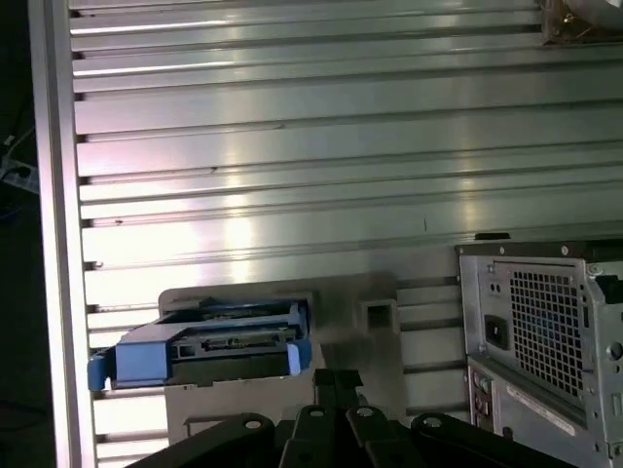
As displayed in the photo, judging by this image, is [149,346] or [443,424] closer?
[443,424]

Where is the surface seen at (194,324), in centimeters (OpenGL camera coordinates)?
(-7.4, -5.5, -24.9)

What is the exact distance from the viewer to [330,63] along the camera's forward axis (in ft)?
1.213

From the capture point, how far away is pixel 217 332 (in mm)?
222

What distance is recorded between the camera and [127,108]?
14.34 inches

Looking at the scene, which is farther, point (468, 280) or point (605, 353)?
point (468, 280)

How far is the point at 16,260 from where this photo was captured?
1.171 metres

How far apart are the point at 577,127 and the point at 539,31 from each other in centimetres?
10.1

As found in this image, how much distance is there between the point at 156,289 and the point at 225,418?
134 mm

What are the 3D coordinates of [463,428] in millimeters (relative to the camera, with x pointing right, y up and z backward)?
(44, -54, -108)

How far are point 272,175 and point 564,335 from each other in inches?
10.29

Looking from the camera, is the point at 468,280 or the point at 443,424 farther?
the point at 468,280

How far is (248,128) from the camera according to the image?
1.205 feet

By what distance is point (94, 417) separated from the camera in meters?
0.355

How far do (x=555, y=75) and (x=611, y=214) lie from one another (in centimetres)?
14.6

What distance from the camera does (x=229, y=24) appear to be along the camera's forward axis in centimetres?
36.9

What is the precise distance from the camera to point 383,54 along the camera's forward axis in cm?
37.1

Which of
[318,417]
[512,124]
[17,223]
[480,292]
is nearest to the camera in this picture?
[318,417]

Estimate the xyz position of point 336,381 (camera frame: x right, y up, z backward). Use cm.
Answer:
(1.0, -5.3, -14.2)

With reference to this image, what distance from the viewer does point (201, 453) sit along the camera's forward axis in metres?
0.093

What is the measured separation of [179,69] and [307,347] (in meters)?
0.299

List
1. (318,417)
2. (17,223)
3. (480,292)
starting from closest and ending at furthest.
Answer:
1. (318,417)
2. (480,292)
3. (17,223)

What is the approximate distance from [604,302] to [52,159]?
1.434 feet
